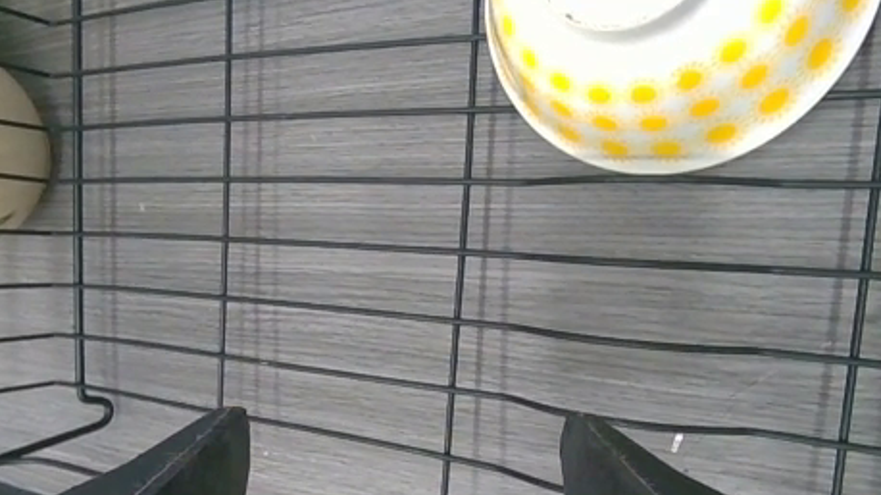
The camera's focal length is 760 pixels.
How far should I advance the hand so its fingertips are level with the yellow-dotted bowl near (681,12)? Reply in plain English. 4.3 in forward.
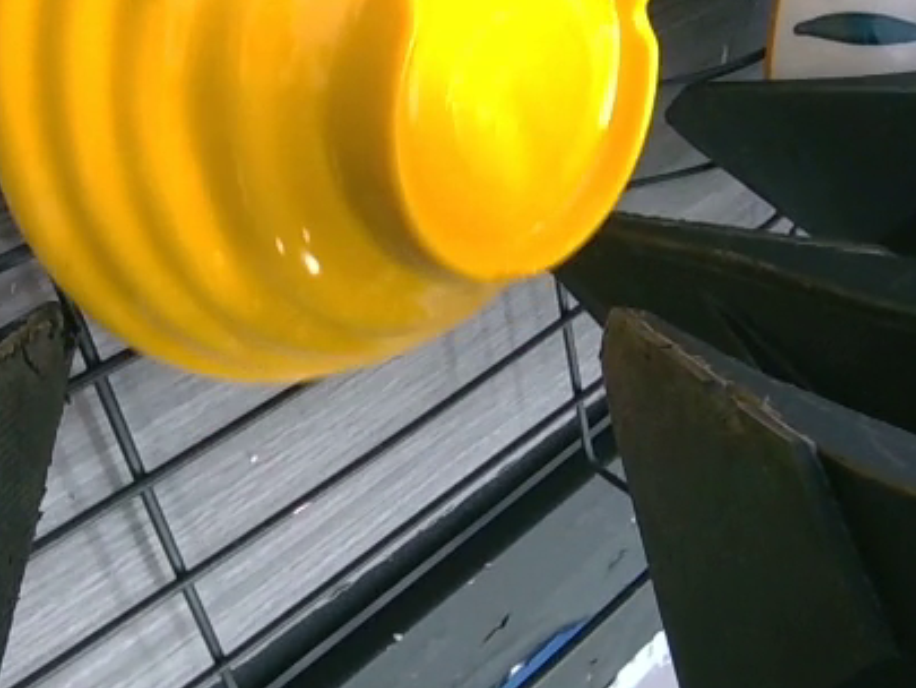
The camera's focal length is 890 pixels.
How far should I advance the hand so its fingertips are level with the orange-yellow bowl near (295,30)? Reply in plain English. 0.3 in forward.
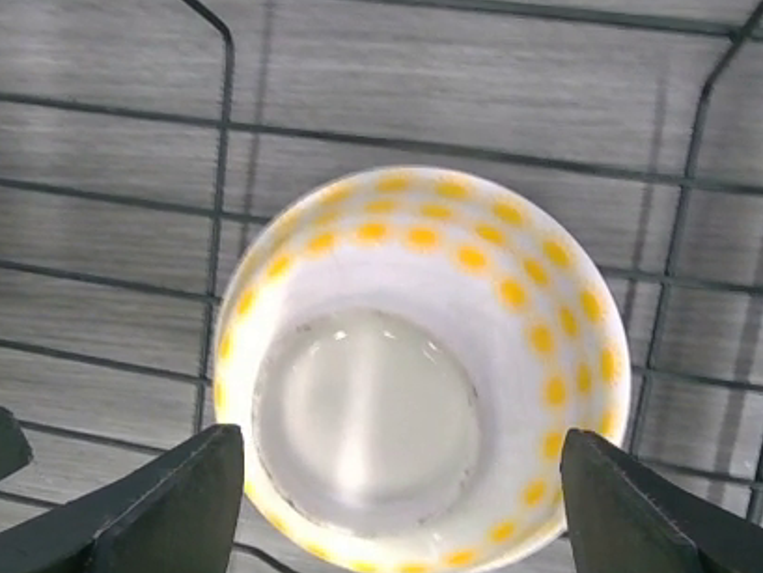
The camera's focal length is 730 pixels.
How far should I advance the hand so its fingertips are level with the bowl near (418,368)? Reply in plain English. 0.7 in forward.
